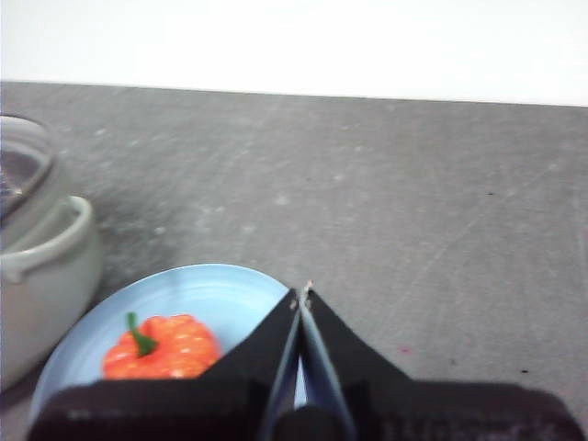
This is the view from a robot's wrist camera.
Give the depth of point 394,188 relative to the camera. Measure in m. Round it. 0.51 m.
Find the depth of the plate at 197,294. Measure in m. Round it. 0.38 m.
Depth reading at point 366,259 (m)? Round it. 0.42 m.
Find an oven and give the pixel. Not in view.
